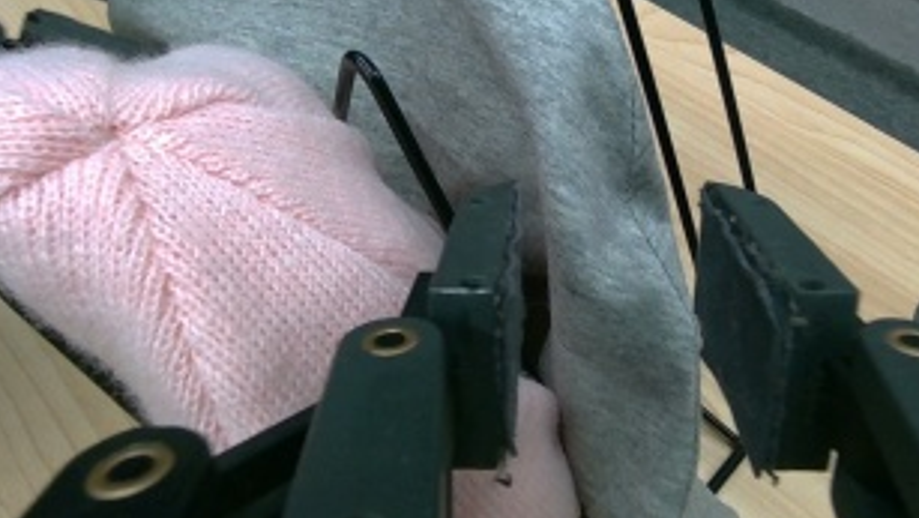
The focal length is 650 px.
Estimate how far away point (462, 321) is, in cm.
7.2
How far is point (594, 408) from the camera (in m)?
0.129
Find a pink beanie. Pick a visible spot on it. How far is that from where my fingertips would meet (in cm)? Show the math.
Where the fingertips would meet: pixel (607, 232), depth ~ 11.2 cm
Pink beanie: pixel (163, 196), depth ~ 8.3 cm
Ahead = object depth - fingertip depth = 8.3 - 11.2 = -2.9 cm
Right of the fingertips ~ -5.9 cm
Down from the fingertips ~ -0.6 cm
Distance = sqrt(ahead**2 + right**2 + down**2) = sqrt((-2.9)**2 + (-5.9)**2 + (-0.6)**2) = 6.6 cm
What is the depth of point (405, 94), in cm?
15.4
